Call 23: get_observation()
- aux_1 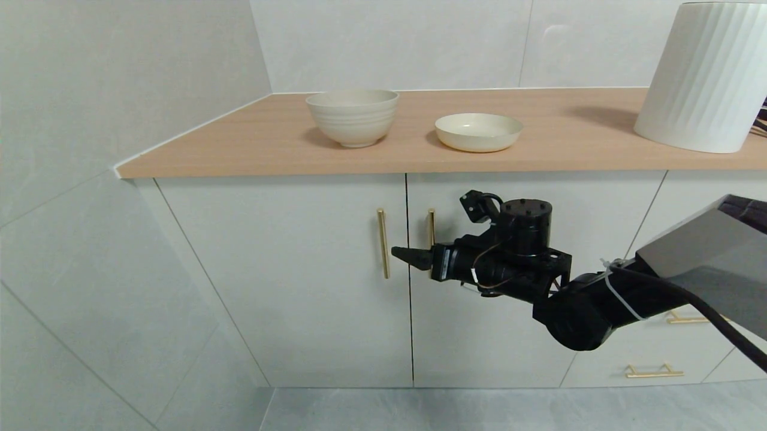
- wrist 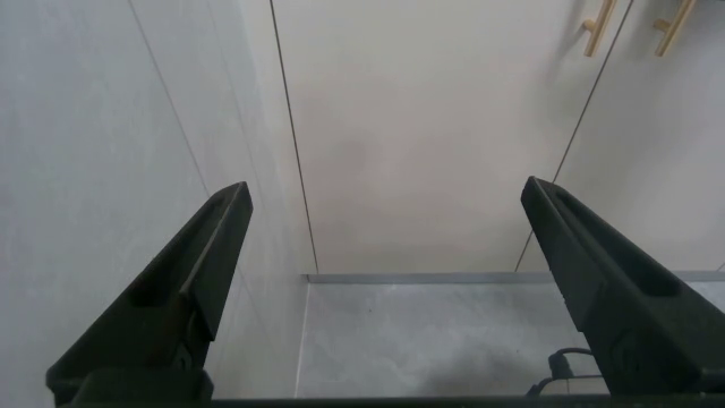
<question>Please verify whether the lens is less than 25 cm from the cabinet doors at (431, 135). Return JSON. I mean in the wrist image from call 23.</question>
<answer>{"estimate": false}</answer>
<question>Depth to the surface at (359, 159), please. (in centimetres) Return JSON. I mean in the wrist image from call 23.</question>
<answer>{"estimate_cm": 55.2}</answer>
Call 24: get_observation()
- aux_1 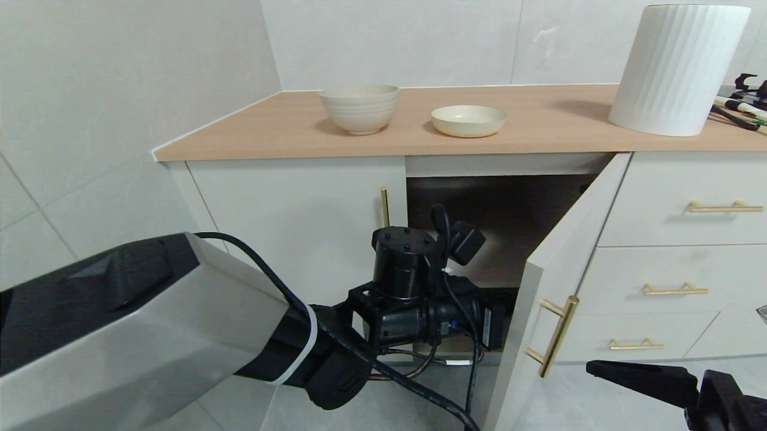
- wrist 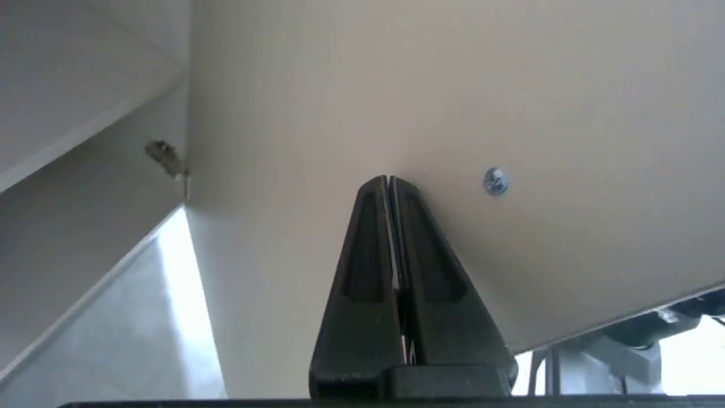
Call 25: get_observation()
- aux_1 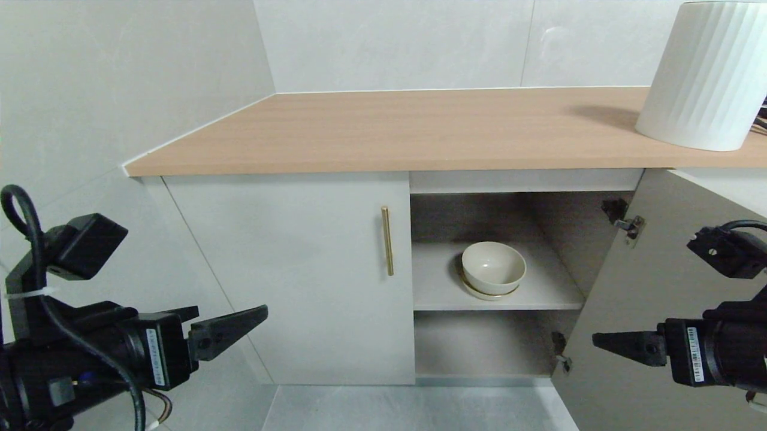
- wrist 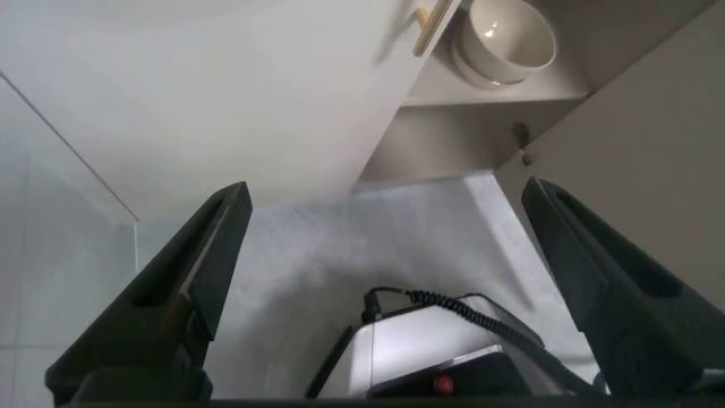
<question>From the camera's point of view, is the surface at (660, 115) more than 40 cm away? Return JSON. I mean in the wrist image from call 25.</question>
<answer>{"estimate": true}</answer>
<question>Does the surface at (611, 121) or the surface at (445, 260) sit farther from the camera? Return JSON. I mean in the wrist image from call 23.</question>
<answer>{"estimate": "surface at (445, 260)"}</answer>
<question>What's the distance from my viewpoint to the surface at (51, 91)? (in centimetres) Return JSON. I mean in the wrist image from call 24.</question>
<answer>{"estimate_cm": 36.0}</answer>
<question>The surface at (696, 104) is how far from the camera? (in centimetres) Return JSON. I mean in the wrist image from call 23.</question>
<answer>{"estimate_cm": 49.7}</answer>
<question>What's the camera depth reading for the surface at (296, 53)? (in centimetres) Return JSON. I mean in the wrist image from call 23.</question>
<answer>{"estimate_cm": 44.2}</answer>
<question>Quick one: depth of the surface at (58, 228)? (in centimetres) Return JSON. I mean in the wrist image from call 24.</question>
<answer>{"estimate_cm": 54.4}</answer>
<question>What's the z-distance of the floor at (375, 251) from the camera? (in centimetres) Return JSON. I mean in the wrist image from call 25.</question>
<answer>{"estimate_cm": 87.7}</answer>
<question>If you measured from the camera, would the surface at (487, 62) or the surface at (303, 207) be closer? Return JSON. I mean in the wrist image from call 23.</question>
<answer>{"estimate": "surface at (487, 62)"}</answer>
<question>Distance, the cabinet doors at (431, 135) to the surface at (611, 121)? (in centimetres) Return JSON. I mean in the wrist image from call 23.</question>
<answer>{"estimate_cm": 25.3}</answer>
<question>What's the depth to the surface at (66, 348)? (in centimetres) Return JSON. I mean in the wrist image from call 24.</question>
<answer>{"estimate_cm": 57.7}</answer>
